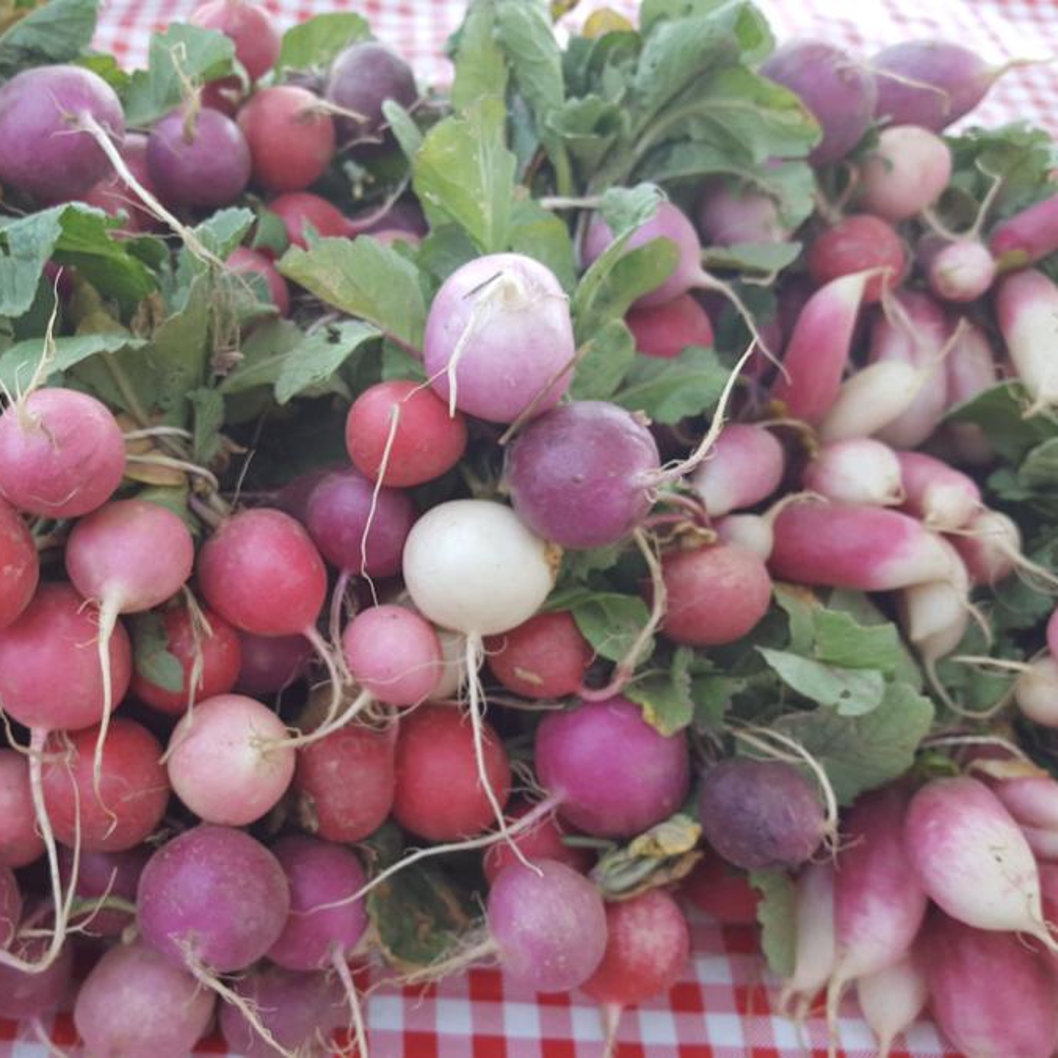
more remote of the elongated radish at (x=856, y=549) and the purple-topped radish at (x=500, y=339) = The elongated radish.
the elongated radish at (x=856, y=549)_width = 0.022 m.
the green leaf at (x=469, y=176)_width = 0.034 m.
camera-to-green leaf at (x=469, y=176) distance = 0.325 m.
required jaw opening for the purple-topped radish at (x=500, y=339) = 0.037 m.
